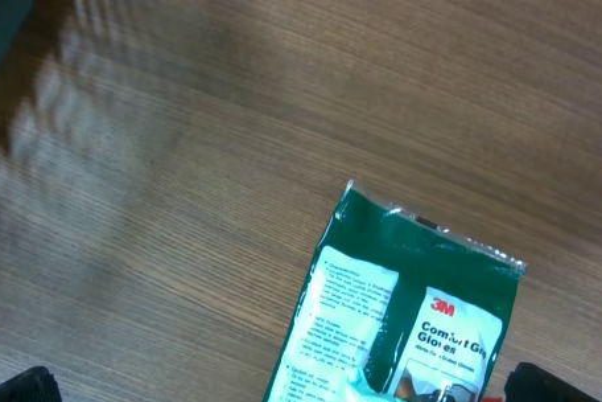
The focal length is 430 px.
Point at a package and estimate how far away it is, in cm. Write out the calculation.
Pixel: (409, 291)
Edges: (290, 326), (481, 393)
Span in pixels = √((481 - 290)² + (393 - 326)²) = 202 px
Actual span ≈ 12.7 cm
Depth = focal length · actual span / span in pixels = 430 · 12.7 / 202 = 27.0 cm
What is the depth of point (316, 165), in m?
0.297
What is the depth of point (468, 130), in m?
0.312
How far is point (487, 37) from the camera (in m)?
0.327
